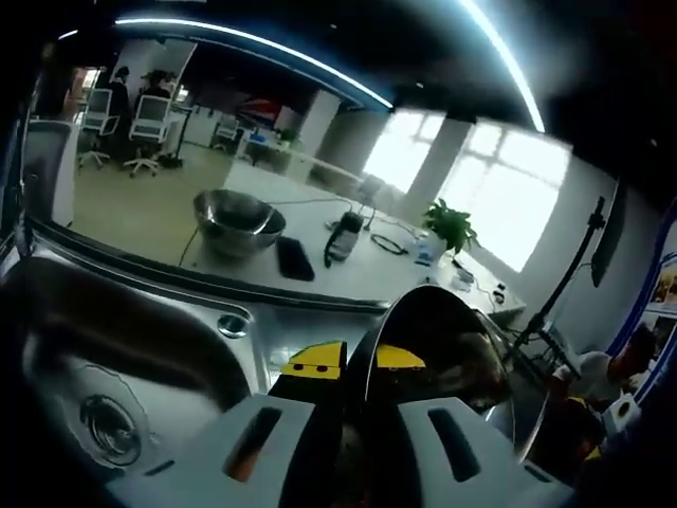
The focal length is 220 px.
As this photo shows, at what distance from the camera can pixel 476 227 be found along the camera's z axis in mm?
2794

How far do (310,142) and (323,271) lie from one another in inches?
214.09

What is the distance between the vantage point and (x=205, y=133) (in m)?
3.956

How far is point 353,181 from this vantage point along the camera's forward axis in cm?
409.3

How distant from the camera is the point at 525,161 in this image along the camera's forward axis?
221.0cm

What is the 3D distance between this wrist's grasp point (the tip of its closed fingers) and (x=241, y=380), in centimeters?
15.5

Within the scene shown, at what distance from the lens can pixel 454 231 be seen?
1.205m

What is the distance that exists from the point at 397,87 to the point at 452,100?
1.081 meters

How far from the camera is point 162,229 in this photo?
1.469 metres

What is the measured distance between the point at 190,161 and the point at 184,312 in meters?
4.286

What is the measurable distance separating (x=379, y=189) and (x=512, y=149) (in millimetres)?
2383

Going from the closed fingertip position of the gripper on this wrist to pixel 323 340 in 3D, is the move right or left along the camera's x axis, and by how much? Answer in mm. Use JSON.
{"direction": "left", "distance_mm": 28}

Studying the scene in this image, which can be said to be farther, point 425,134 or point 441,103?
point 425,134

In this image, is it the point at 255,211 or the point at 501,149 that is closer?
the point at 255,211

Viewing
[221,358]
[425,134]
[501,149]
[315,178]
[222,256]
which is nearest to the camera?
[221,358]

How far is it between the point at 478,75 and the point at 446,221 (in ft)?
7.970

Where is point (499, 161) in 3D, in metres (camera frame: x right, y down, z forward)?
(2.249, -1.199, 2.557)

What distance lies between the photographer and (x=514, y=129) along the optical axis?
2.330m

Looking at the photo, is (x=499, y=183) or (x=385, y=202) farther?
(x=385, y=202)

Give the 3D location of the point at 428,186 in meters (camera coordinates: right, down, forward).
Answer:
(1.412, -0.965, 3.561)

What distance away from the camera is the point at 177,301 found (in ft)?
0.709

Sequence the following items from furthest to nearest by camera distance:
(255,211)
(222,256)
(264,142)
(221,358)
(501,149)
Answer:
(264,142), (501,149), (255,211), (222,256), (221,358)

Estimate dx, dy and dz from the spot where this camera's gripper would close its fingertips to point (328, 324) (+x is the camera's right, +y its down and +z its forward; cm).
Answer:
(-2.3, 7.0, 19.5)

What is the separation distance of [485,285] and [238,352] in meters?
1.541

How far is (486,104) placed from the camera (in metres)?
2.481

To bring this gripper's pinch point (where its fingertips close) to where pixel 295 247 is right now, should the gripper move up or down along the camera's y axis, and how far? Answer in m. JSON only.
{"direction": "up", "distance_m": 0.041}

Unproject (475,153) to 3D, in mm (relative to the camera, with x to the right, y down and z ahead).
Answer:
(2037, -1406, 2906)
